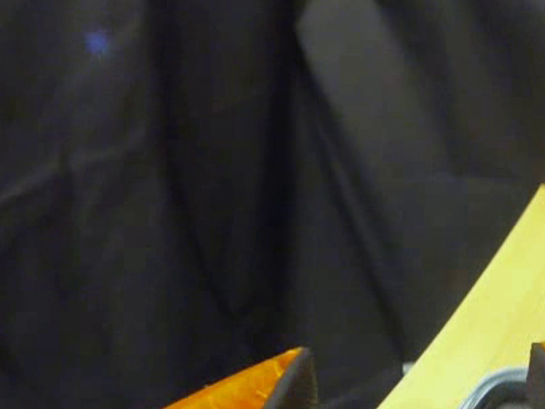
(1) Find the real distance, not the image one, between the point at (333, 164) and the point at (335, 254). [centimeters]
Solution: It's about 20.8 cm.
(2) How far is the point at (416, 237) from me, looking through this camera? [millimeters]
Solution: Depth: 784 mm.
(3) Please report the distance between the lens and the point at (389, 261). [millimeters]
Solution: That's 864 mm.
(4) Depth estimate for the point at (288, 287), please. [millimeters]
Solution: It's 894 mm away.
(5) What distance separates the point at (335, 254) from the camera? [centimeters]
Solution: It's 87.0 cm away.
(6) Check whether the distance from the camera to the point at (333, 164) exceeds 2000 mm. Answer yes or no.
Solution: no
